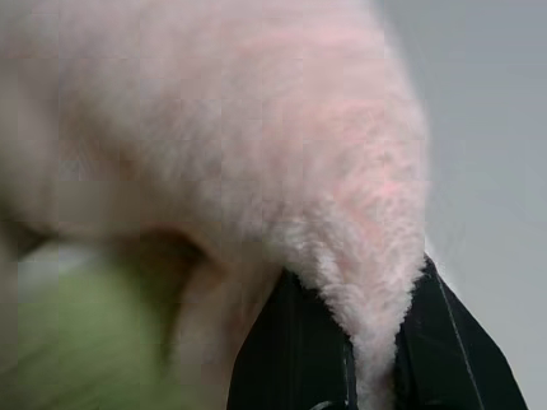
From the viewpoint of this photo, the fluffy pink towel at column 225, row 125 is 3.1in away.
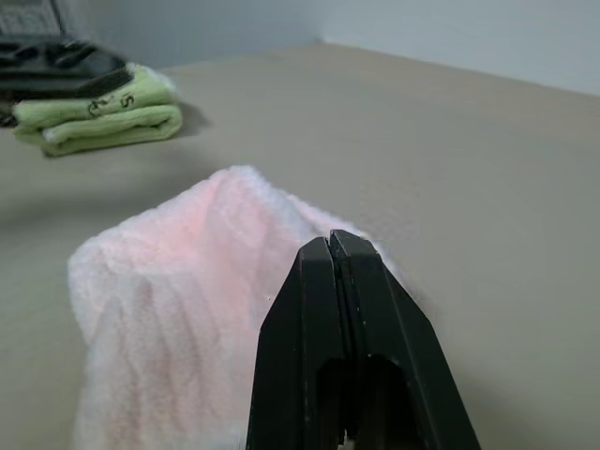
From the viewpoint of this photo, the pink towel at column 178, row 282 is 6.8in away.
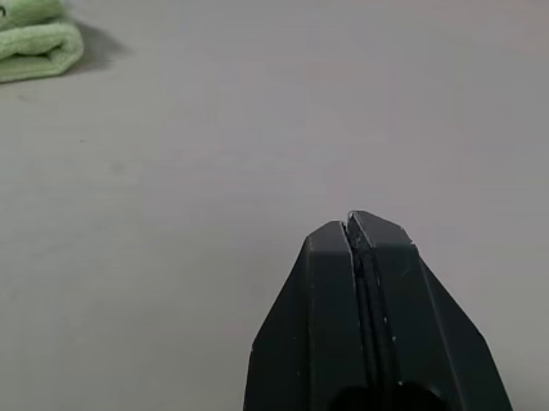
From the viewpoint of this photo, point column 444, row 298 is 2.7in away.
